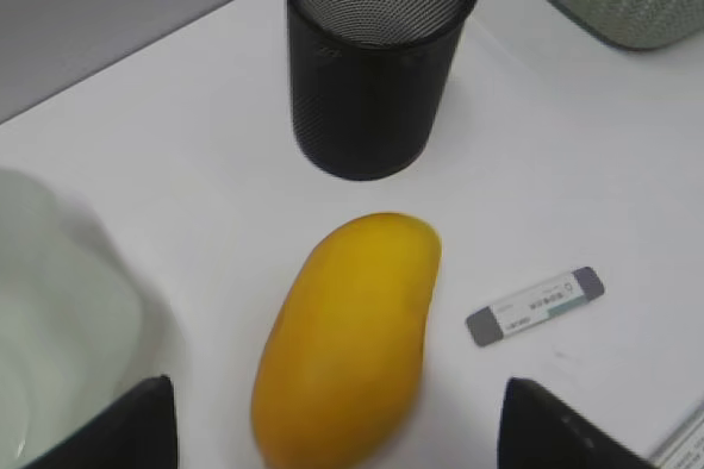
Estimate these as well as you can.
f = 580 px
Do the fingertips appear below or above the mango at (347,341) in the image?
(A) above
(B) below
B

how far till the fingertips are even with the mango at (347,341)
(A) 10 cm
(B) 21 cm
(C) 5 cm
A

